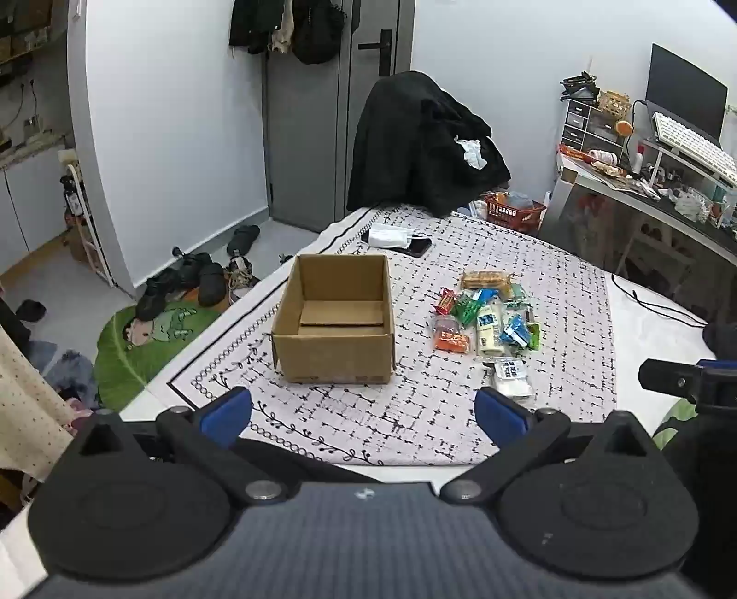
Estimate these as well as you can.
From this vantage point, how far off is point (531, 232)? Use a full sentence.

Point (531, 232) sits 36.1 inches from the camera.

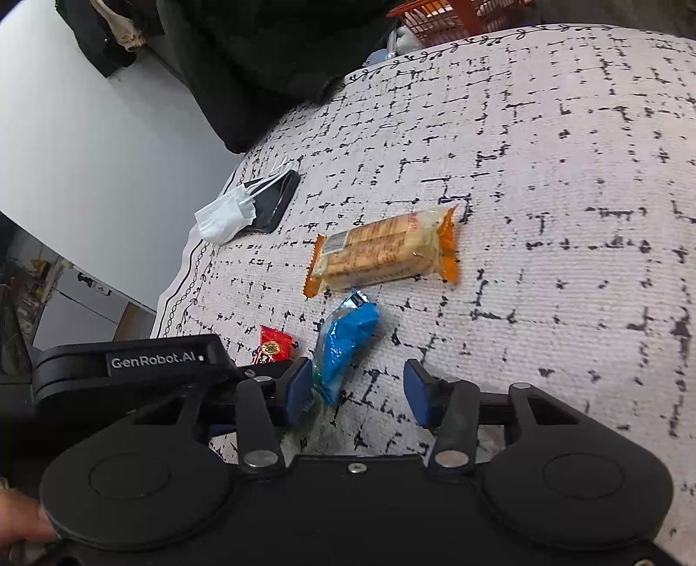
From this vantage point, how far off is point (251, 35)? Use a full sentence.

Point (251, 35) sits 12.9 inches from the camera.

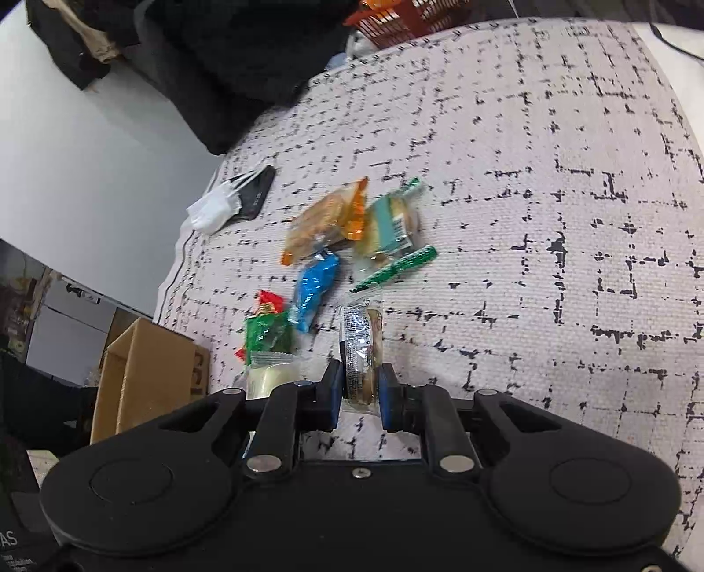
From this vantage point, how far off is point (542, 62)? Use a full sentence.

Point (542, 62) sits 7.9 inches from the camera.

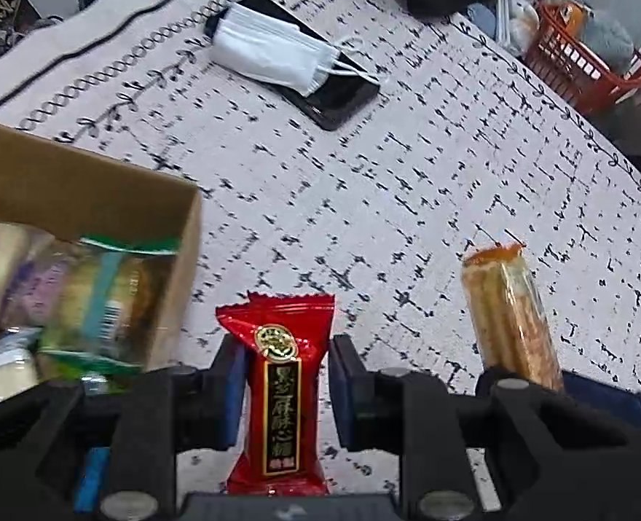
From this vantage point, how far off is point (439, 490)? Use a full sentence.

Point (439, 490) sits 2.7 inches from the camera.

